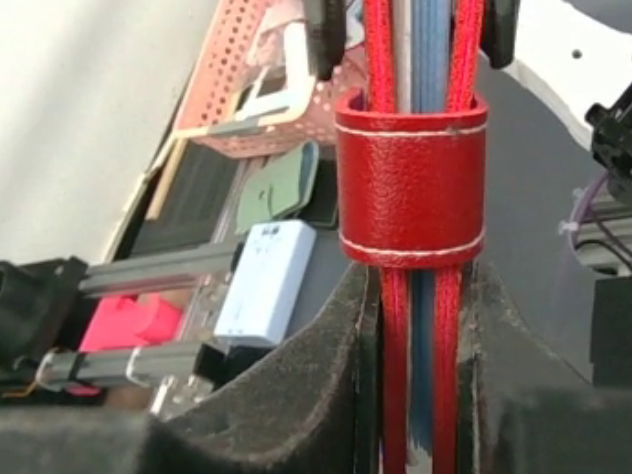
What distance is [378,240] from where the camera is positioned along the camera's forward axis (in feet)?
0.364

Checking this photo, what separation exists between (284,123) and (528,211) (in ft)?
0.922

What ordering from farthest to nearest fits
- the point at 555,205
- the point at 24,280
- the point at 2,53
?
the point at 2,53
the point at 24,280
the point at 555,205

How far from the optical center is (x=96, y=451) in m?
0.035

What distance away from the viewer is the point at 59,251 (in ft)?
8.004

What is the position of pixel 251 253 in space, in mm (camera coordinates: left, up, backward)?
(59, -15, -808)

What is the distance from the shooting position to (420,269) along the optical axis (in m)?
0.115

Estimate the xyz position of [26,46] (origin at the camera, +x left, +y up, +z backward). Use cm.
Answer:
(78.7, 53.4, -235.3)

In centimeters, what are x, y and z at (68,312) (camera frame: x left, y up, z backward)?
(27.7, -8.4, -99.1)

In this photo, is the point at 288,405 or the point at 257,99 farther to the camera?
the point at 257,99

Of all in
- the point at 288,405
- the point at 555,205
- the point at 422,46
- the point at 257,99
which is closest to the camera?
the point at 288,405

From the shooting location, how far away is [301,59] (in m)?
0.846

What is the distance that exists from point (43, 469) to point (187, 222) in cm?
235.3

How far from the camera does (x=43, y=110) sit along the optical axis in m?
2.387

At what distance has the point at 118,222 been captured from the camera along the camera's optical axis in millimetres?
2563

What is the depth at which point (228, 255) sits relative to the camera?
2.770 ft

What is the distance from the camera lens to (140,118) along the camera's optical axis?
2.635m

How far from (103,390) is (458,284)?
840mm

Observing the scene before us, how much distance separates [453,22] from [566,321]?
490 millimetres

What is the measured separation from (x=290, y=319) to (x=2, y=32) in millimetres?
1847

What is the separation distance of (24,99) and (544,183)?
6.538ft

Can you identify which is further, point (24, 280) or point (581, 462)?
point (24, 280)
